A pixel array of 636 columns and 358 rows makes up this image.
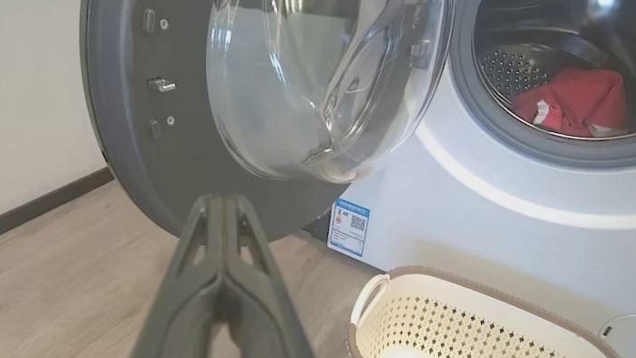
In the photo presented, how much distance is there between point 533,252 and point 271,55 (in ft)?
1.811

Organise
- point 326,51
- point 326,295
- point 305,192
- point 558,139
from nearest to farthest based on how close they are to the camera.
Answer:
point 326,51 → point 305,192 → point 558,139 → point 326,295

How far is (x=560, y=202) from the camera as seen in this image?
696mm

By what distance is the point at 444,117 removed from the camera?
721 millimetres

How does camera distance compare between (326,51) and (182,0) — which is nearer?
(182,0)

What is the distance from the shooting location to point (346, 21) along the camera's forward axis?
1.320ft

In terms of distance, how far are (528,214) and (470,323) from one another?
0.181 metres

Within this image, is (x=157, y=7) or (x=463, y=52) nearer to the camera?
(x=157, y=7)

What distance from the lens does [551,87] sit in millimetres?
647

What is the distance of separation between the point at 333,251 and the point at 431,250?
0.745ft

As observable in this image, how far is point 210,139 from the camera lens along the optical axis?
1.287ft

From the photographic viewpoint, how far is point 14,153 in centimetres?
93.5

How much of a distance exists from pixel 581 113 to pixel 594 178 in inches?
3.56

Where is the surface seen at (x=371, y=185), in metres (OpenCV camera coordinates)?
(0.091, 0.011, 0.824)

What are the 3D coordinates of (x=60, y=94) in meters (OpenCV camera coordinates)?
(-0.620, -0.204, 0.988)

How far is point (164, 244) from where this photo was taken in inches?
38.66

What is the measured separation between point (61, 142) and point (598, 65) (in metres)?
1.078

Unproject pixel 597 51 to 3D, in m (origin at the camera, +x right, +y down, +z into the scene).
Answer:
(0.339, -0.157, 0.597)

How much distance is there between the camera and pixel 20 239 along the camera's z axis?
963 millimetres

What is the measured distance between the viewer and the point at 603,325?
2.389 ft

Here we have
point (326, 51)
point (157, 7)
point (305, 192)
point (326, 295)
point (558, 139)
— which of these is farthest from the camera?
point (326, 295)

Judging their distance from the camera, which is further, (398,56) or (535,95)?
(535,95)

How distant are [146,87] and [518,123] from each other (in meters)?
0.550
